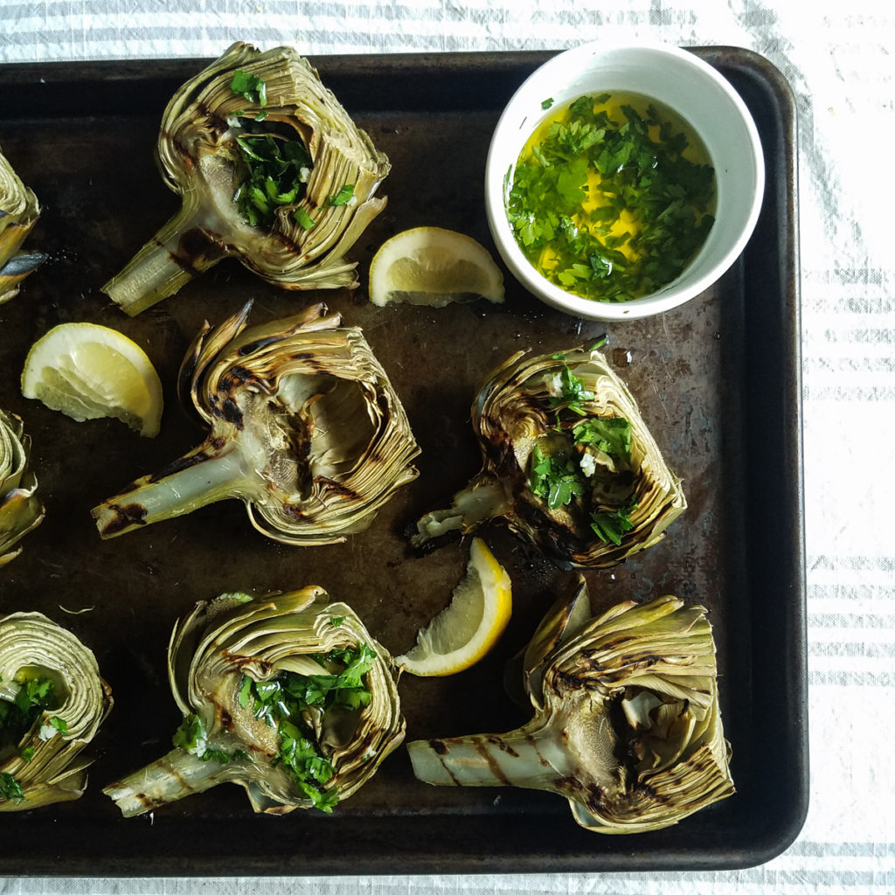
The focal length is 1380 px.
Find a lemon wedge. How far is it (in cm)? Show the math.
Pixel: (95, 377)
Edge pixels: (29, 351), (161, 402)
Apparent span = √((161 − 29)² + (402 − 351)²) = 142 px
Real span ≈ 5.2 cm
Depth = focal length × real span ÷ apparent span = 1380 × 5.2 ÷ 142 = 50.5 cm
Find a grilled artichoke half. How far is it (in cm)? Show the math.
Pixel: (283, 433)
Edge pixels: (92, 511), (393, 393)
Apparent span = √((393 − 92)² + (511 − 393)²) = 323 px
Real span ≈ 11.5 cm
Depth = focal length × real span ÷ apparent span = 1380 × 11.5 ÷ 323 = 49.1 cm
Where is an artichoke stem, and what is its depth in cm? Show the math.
Pixel: (493, 759)
Edge pixels: (411, 759), (568, 759)
Apparent span = 568 − 411 = 157 px
Real span ≈ 5.8 cm
Depth = focal length × real span ÷ apparent span = 1380 × 5.8 ÷ 157 = 51.0 cm
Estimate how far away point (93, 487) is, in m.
0.513
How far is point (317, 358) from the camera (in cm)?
48.3
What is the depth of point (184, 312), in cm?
51.5
